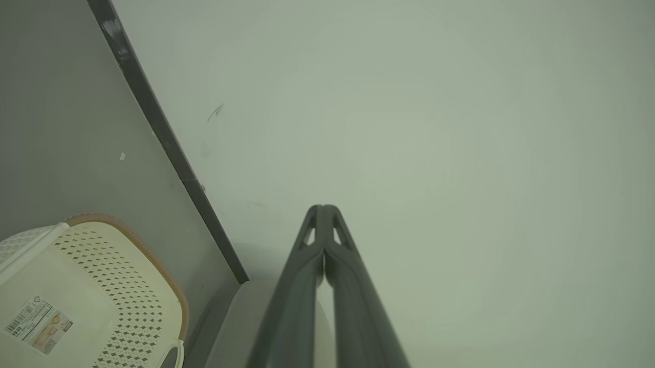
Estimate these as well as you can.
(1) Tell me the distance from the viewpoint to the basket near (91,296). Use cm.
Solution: 39.4 cm
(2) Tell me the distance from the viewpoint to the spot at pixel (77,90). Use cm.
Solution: 40.8 cm
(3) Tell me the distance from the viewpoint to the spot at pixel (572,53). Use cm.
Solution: 39.8 cm
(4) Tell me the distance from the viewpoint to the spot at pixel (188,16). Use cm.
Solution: 44.0 cm
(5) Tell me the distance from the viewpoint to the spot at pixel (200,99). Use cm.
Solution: 52.4 cm
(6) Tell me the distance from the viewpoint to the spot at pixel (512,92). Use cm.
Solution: 44.8 cm
